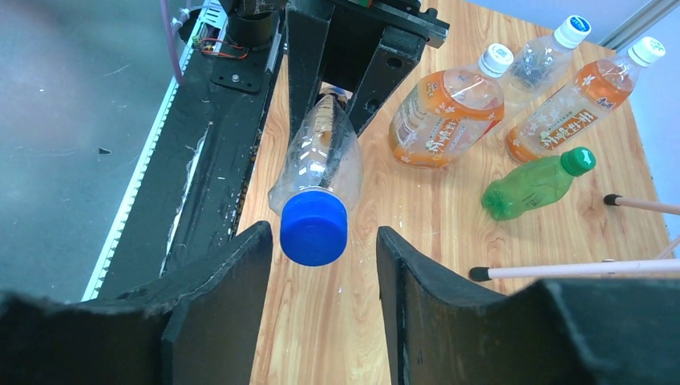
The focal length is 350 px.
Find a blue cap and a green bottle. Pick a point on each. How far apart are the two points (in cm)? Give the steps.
Blue cap: at (315, 212), depth ≈ 14.5 cm
Green bottle: at (534, 186), depth ≈ 42.7 cm
Offset in the image plane ≈ 25.6 cm
Depth offset = 42.7 - 14.5 = 28.2 cm
Distance = √(offset in the image plane² + depth offset²) = √(25.6² + 28.2²) = 38.1 cm
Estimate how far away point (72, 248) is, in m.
0.368
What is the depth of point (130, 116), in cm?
44.0
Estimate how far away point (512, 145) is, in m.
0.556
